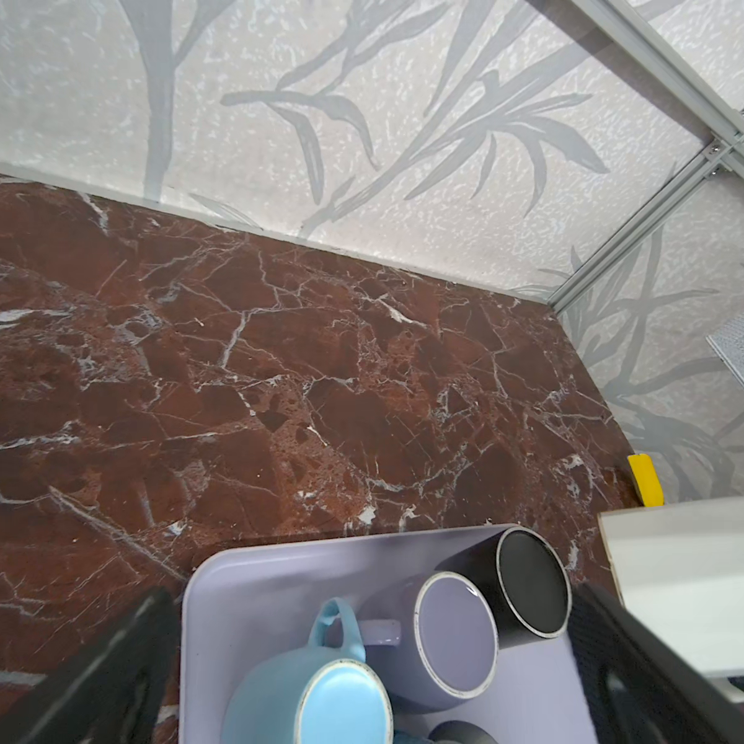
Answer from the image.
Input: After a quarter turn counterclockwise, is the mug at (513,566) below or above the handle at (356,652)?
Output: above
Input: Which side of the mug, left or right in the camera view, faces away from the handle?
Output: right
